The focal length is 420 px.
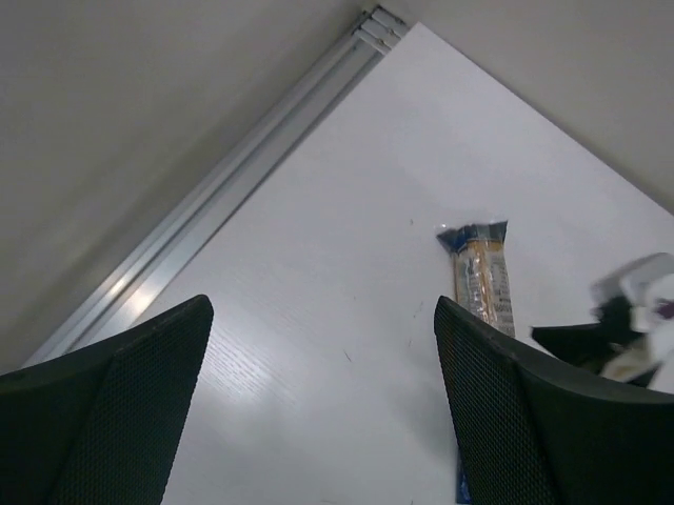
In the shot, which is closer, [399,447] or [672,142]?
[399,447]

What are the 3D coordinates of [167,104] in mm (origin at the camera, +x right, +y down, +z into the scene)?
(-134, -121, 326)

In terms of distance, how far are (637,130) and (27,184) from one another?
0.656m

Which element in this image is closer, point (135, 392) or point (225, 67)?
point (135, 392)

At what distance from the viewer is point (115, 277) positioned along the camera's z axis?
0.398m

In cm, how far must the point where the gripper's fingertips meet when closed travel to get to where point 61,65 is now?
19.5

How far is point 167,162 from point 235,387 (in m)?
0.216

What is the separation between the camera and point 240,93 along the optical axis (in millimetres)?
426

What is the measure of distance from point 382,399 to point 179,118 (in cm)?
31.7

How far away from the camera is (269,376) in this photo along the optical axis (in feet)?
1.255

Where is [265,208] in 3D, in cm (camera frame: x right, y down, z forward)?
(-7.5, -5.0, 43.7)

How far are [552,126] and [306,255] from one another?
0.411 m

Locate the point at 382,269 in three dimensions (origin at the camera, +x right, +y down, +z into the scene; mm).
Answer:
(49, 14, 445)

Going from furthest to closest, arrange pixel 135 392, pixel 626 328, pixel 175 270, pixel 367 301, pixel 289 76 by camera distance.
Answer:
pixel 289 76, pixel 367 301, pixel 175 270, pixel 626 328, pixel 135 392

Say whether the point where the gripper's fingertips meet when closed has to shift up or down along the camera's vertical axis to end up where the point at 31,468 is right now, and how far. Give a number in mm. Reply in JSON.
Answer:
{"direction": "down", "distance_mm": 17}

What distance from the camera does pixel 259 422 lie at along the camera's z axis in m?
0.367

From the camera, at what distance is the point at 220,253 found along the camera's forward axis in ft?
1.343

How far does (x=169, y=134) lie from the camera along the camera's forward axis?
0.353m

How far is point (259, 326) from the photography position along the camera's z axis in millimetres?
395

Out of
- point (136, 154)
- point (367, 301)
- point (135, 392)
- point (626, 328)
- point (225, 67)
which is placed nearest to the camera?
point (135, 392)

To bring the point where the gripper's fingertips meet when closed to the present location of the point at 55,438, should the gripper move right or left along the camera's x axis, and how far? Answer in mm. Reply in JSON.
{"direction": "left", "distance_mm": 41}

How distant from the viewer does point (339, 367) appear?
15.78 inches

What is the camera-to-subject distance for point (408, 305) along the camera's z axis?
1.440 feet

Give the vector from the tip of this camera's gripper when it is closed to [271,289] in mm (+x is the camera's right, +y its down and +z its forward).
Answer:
(-59, 16, 260)

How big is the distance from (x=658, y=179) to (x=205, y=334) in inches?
26.03

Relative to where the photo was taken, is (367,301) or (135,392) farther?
(367,301)

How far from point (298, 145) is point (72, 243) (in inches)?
10.09
